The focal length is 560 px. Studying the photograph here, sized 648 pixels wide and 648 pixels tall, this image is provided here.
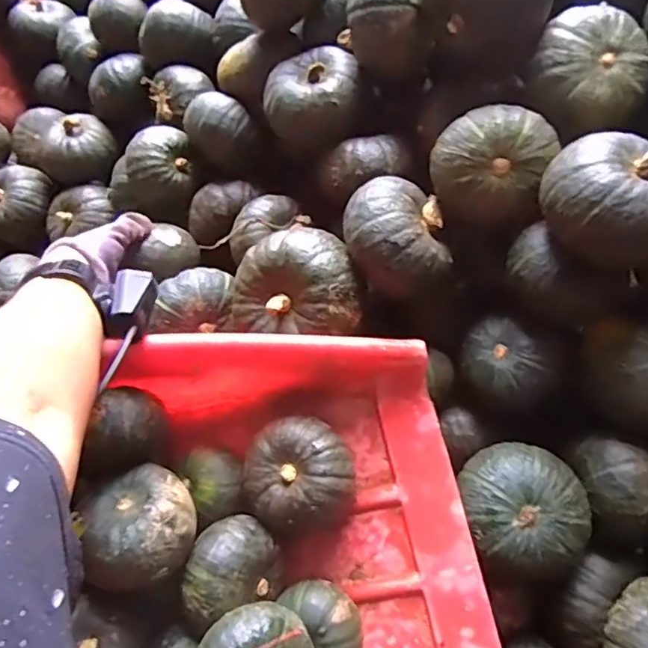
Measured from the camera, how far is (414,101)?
542mm

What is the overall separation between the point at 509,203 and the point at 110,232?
0.372 m

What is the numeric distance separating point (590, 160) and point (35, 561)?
432 mm

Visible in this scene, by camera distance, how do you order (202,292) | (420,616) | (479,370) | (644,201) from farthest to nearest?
(202,292) → (479,370) → (420,616) → (644,201)

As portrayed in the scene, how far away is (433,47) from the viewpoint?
50.7cm

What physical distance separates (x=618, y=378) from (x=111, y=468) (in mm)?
425

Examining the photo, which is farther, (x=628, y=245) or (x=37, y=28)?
(x=37, y=28)

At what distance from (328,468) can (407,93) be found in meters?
0.362

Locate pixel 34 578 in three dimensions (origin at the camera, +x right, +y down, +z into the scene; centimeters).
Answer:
(-12.3, 10.8, 23.6)

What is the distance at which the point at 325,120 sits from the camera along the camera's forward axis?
0.553 metres

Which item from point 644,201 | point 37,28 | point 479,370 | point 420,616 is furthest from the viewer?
point 37,28

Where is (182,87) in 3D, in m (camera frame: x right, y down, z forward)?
(-0.172, -0.287, 0.676)

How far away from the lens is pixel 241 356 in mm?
470

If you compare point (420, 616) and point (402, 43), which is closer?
point (420, 616)

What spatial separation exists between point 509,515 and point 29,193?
2.282 ft

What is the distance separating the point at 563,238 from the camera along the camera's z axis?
0.435 meters

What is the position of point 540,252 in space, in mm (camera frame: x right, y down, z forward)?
(181, -60, 466)

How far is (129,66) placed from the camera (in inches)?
28.21

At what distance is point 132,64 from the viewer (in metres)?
0.723

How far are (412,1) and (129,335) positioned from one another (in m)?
0.384

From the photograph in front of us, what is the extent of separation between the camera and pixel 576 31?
466mm

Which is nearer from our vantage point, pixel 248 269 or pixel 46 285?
pixel 46 285

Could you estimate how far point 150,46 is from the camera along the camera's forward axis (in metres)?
0.700
